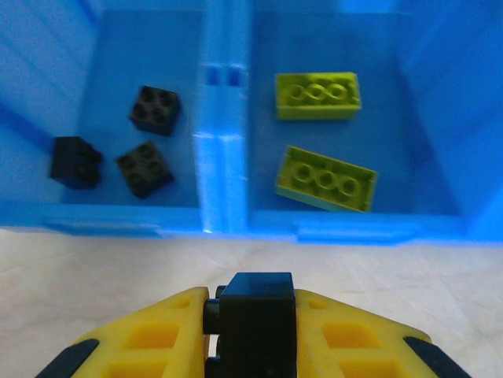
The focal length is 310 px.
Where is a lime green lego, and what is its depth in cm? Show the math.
Position in the image: (317, 180)
Opposite edges: (280, 169), (371, 196)
Size in the image = √((371 − 280)² + (196 − 169)²) = 95 px
Actual size ≈ 6.4 cm
Depth = focal length × actual size ÷ size in the image = 310 × 6.4 ÷ 95 = 20.9 cm
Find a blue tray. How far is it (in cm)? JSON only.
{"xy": [79, 57], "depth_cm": 26.5}
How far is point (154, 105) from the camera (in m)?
0.247
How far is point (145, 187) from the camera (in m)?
0.232
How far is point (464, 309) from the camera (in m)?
0.218
